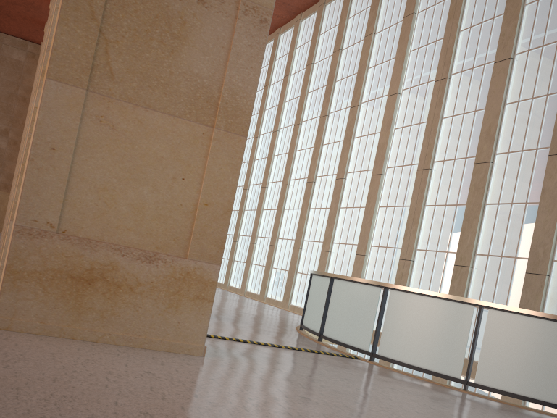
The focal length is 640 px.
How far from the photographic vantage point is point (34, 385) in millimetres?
6144

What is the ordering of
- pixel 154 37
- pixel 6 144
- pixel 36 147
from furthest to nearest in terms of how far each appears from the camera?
pixel 6 144 > pixel 154 37 > pixel 36 147

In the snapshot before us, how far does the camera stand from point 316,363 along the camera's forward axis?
1181 cm

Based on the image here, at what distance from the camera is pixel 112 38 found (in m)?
9.55

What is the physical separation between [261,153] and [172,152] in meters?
31.9

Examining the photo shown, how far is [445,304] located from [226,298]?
1539 centimetres

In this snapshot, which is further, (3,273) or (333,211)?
(333,211)

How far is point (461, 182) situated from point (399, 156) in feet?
15.0

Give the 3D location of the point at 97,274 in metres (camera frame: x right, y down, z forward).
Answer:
(-2.63, 0.95, 9.37)

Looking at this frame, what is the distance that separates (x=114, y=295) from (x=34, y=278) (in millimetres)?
1116

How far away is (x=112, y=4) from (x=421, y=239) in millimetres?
16549

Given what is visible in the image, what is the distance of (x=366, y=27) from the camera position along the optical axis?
31.9m

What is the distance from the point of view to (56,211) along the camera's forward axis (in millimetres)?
9173

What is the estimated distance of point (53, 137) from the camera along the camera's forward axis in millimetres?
9182

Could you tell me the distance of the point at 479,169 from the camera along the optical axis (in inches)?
841

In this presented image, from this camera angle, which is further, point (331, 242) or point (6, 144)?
point (6, 144)

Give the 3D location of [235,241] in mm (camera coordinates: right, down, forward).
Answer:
(-2843, 2155, 42161)

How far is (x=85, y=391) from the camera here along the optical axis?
6272 millimetres

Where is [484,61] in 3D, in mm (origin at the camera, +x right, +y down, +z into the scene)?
(7228, -5126, 22674)

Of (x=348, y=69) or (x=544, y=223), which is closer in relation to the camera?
(x=544, y=223)

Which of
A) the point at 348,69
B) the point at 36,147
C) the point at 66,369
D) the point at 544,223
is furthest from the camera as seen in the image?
the point at 348,69

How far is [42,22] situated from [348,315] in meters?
47.1

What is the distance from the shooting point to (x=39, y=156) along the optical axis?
910cm
